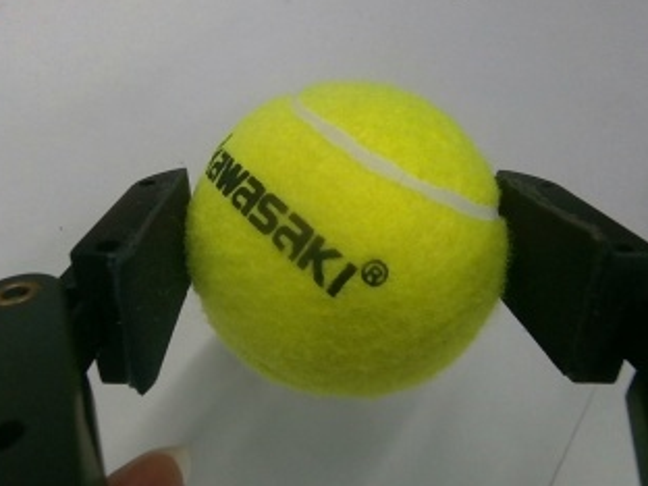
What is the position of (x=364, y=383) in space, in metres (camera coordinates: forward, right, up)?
(0.089, 0.008, -0.028)

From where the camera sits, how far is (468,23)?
247 millimetres

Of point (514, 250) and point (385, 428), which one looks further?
point (385, 428)

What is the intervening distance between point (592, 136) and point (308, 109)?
0.199 m

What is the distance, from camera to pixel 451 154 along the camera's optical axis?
0.091 meters

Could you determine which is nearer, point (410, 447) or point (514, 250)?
point (514, 250)

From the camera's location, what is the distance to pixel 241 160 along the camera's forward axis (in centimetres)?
9.1

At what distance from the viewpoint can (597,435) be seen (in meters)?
0.168

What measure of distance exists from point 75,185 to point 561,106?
232 mm

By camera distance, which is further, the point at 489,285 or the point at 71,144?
the point at 71,144

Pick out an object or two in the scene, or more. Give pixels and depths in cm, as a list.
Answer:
- yellow Kawasaki tennis ball (345, 235): 8.2 cm

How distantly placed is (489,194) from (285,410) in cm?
9.8

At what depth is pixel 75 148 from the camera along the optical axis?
0.575ft

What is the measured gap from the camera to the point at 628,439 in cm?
16.9

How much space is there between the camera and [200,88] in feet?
0.646

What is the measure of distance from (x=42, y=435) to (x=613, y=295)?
0.087 m

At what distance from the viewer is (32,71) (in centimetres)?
18.6

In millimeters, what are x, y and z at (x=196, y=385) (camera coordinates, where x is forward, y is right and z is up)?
(148, -42, -47)
